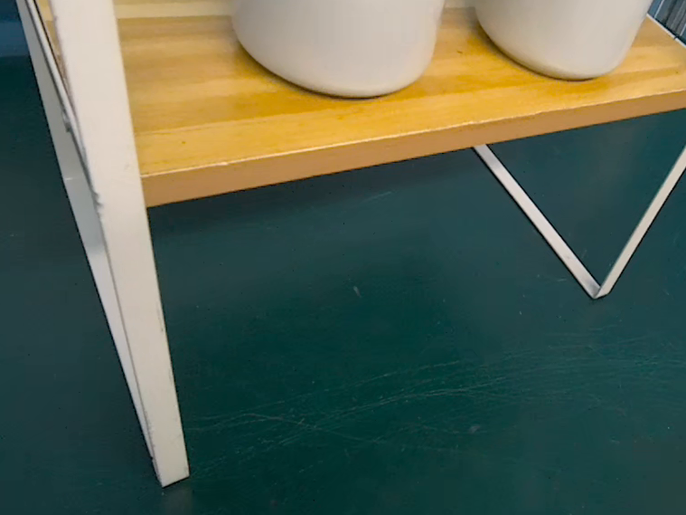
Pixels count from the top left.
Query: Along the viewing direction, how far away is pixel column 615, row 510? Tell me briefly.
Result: The camera sees pixel column 615, row 510 at a depth of 29.7 cm.
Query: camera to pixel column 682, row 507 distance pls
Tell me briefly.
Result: In this image, the depth of pixel column 682, row 507 is roughly 30.0 cm.
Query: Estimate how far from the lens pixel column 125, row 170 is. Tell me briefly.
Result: The z-distance from the camera to pixel column 125, row 170 is 17.4 cm.
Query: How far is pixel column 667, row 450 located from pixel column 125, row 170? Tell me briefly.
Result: Going straight from pixel column 667, row 450 to pixel column 125, row 170 covers 31.0 cm.
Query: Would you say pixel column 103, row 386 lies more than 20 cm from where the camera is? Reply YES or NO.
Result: YES
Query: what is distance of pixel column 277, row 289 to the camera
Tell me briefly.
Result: The range from the camera to pixel column 277, row 289 is 36.5 cm.
